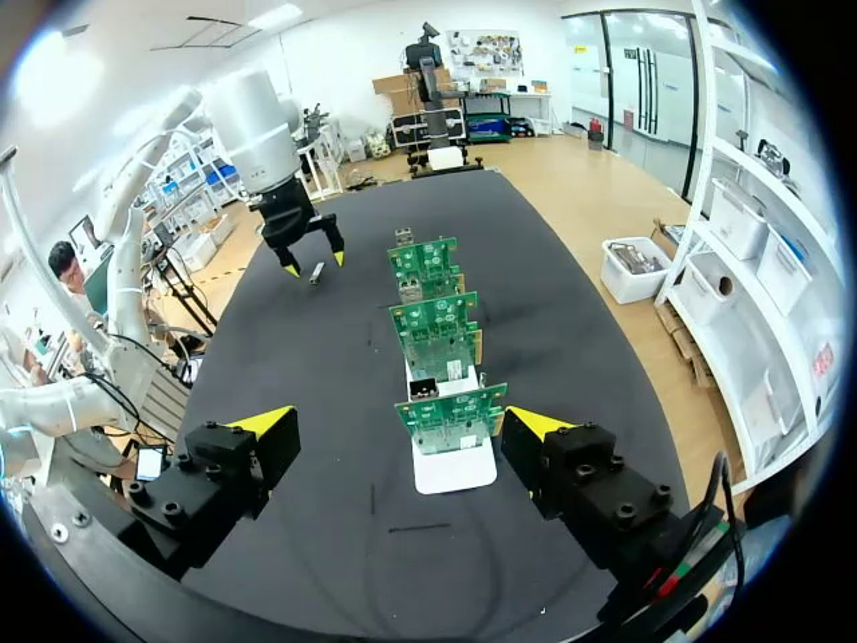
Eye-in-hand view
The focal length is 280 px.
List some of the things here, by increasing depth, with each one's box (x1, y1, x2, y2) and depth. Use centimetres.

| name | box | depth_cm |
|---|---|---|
| green circuit board | [395, 383, 508, 454] | 18.1 |
| green circuit board | [390, 292, 482, 382] | 23.1 |
| white plastic stand | [406, 360, 497, 494] | 23.6 |
| green circuit board | [387, 237, 465, 303] | 27.3 |
| white plastic bin | [600, 237, 671, 304] | 112.3 |
| white plastic bin | [179, 233, 217, 272] | 224.9 |
| cardboard box | [372, 68, 459, 117] | 249.9 |
| white plastic bin | [210, 213, 233, 246] | 259.7 |
| cardboard box | [481, 78, 508, 92] | 297.8 |
| white plastic bin | [347, 139, 367, 162] | 306.8 |

